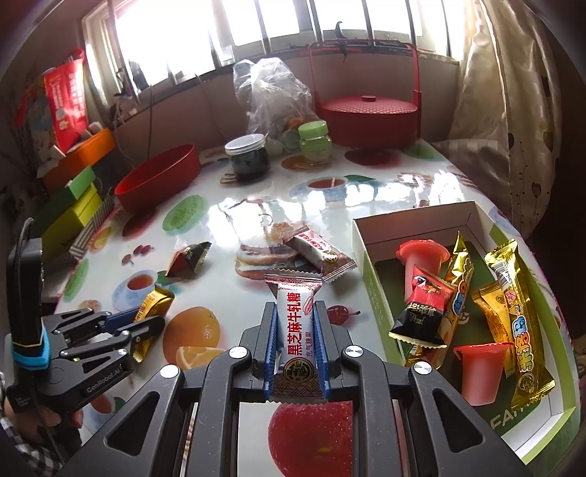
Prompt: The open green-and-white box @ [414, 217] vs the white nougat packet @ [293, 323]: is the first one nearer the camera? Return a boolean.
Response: false

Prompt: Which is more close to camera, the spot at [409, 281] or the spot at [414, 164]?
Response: the spot at [409, 281]

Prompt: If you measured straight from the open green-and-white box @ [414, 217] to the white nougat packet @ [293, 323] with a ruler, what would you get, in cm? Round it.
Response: approximately 16 centimetres

